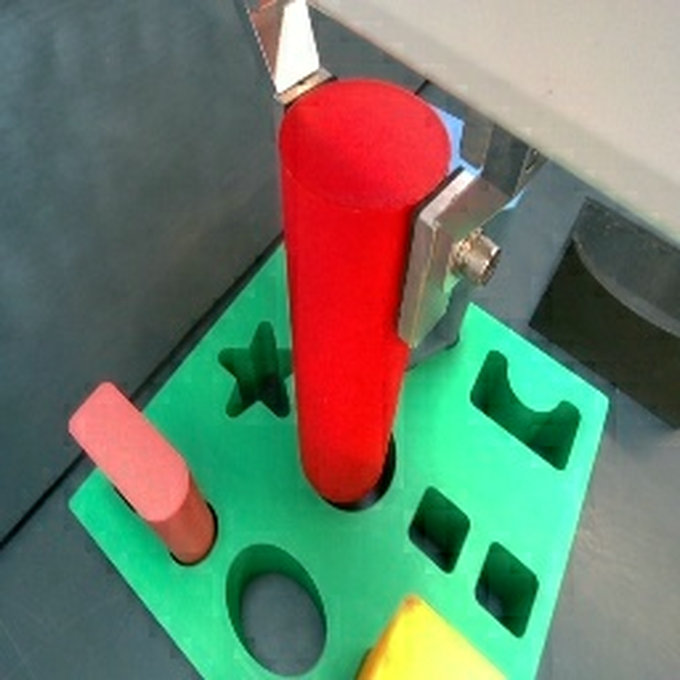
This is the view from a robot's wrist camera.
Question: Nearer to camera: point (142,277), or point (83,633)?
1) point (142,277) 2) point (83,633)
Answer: 2

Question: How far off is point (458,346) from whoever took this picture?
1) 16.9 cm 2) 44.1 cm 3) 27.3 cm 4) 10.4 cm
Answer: 3

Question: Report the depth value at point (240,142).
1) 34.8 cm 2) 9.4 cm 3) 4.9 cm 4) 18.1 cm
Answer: 1

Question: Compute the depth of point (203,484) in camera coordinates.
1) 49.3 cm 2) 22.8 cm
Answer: 2

